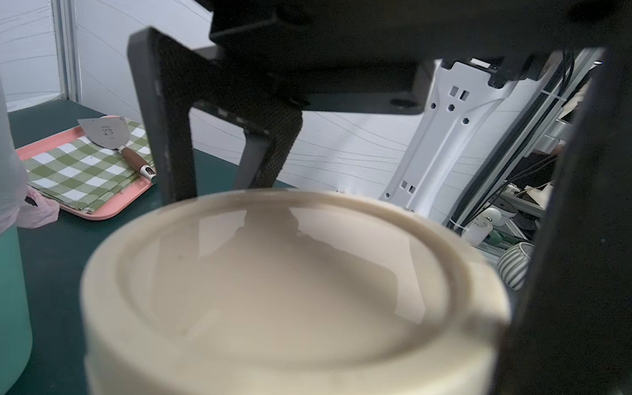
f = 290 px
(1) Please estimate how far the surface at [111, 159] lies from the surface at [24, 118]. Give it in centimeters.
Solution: It comes to 23.1 cm.
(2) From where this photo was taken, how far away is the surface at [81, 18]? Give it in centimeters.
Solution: That's 62.6 cm.
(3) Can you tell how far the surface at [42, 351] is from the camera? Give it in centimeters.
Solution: Close to 26.1 cm.
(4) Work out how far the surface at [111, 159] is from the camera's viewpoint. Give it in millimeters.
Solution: It's 512 mm away.
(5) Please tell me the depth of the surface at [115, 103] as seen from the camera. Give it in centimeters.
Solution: The surface at [115, 103] sits about 70.3 cm away.
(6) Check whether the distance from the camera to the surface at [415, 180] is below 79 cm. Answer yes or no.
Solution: yes
